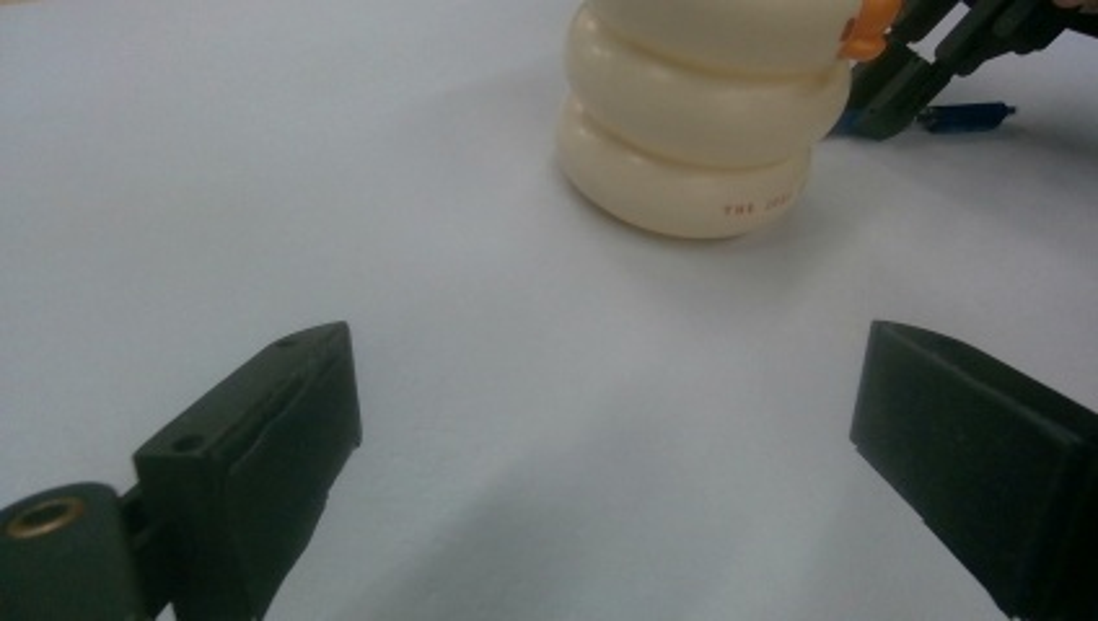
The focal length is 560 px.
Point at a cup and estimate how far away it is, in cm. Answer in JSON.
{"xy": [700, 117], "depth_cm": 17.4}
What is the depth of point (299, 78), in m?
0.271
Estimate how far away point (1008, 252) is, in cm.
23.4
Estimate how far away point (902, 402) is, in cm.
8.3
